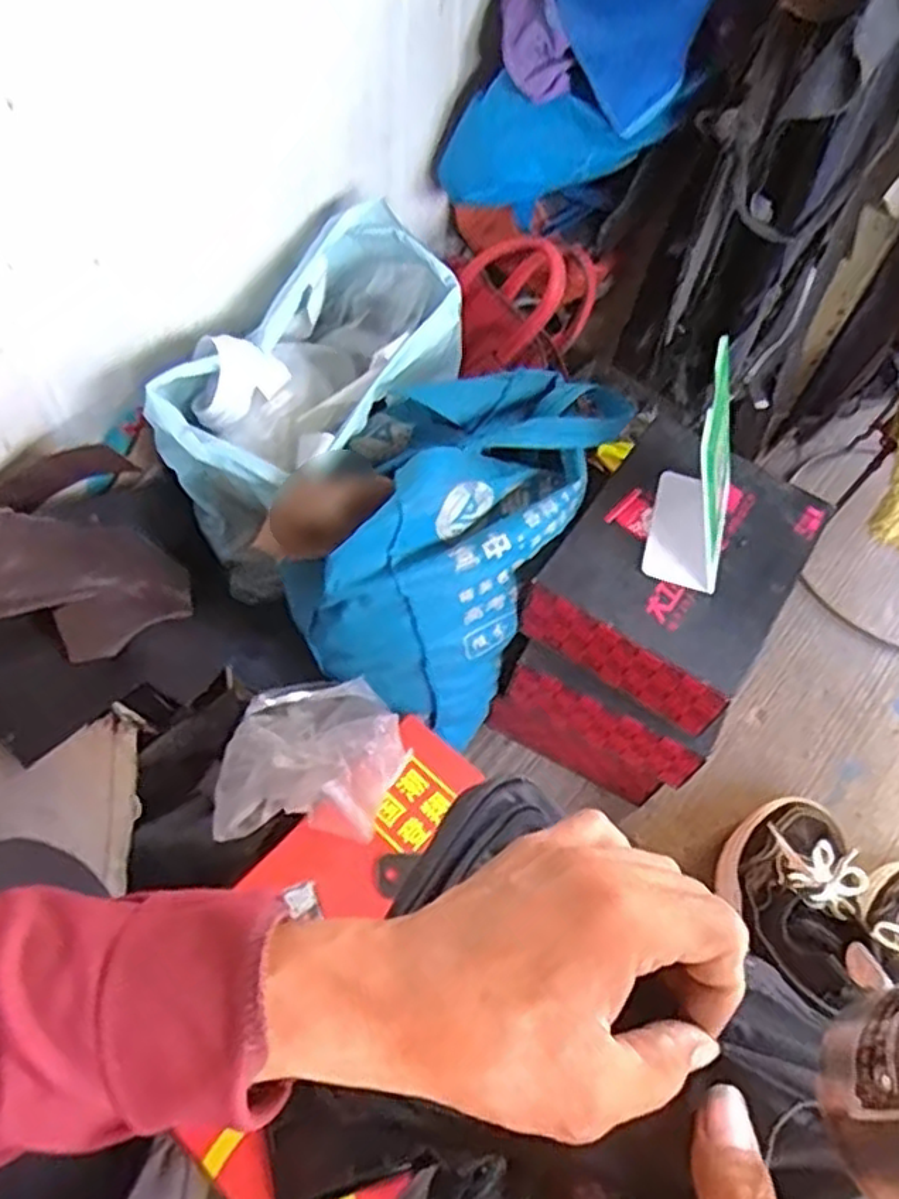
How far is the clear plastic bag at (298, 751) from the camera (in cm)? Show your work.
Opposite edges: (221, 761), (406, 761)
Real size ~ 14.5 cm
Size in the image = 406 - 221 = 185 px
Focal length ~ 830 px
Distance from the camera = focal length * real size / size in the image = 830 * 14.5 / 185 = 65.1 cm
